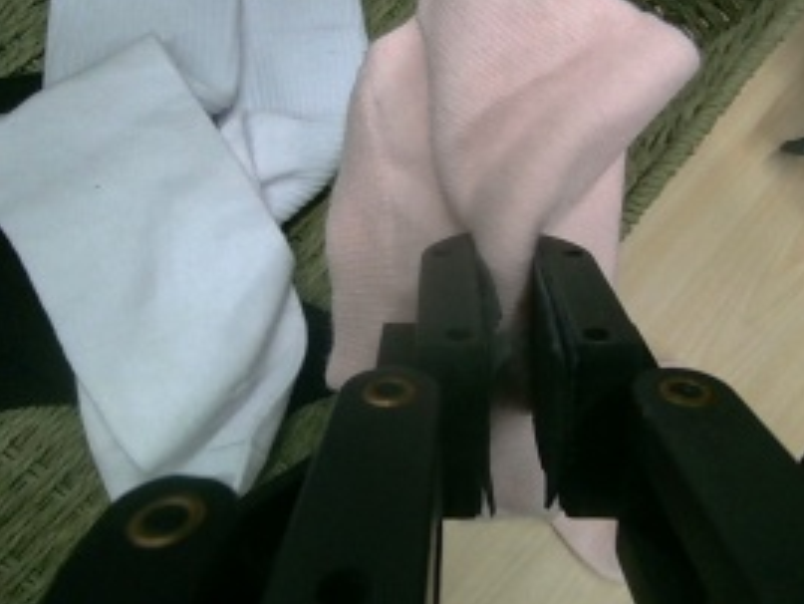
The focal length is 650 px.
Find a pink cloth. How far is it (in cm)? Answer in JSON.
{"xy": [512, 91], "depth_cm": 11.0}
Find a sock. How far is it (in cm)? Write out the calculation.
Pixel: (112, 183)
Edge pixels: (51, 89), (253, 472)
Apparent size = sqrt((253 - 51)**2 + (472 - 89)**2) = 433 px
Physical size ~ 14.9 cm
Depth = focal length * physical size / apparent size = 650 * 14.9 / 433 = 22.4 cm
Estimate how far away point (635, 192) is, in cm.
18.3
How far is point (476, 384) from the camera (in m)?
0.077
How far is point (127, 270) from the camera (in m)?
0.222
